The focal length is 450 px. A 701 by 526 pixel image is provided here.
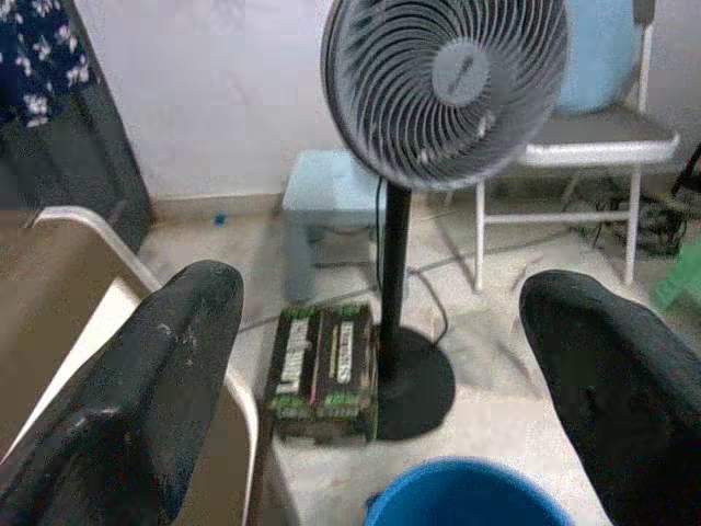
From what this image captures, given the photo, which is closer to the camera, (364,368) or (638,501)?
(638,501)

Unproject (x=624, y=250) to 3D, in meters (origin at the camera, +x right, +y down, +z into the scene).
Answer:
(0.768, -0.041, 1.240)

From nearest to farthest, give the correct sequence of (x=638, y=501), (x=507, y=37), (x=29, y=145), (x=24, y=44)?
(x=638, y=501) → (x=507, y=37) → (x=24, y=44) → (x=29, y=145)

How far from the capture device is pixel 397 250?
0.741 meters

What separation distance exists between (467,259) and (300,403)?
671 mm

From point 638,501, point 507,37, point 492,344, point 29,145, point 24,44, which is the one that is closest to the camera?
point 638,501

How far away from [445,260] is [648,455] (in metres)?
1.190

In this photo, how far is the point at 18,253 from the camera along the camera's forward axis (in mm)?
197

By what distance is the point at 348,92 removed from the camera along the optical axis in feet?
1.419

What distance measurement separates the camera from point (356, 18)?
40.4 centimetres

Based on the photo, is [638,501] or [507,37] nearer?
[638,501]

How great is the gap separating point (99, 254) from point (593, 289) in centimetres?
21.7

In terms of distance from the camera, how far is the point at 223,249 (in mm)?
1278

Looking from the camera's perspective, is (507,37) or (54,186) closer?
(507,37)

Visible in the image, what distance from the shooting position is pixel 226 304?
9.2 cm

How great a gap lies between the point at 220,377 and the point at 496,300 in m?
1.100

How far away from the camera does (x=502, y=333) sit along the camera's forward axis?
40.98 inches

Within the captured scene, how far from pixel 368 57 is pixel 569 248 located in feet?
3.432

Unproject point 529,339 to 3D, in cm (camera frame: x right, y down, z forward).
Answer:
(4.0, 1.7, 10.1)

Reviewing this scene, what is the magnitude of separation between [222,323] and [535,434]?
3.014 ft

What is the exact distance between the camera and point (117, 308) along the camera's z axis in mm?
220

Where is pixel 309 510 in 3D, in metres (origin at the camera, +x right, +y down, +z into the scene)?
(-0.075, 0.430, 0.777)

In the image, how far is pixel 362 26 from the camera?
410 millimetres
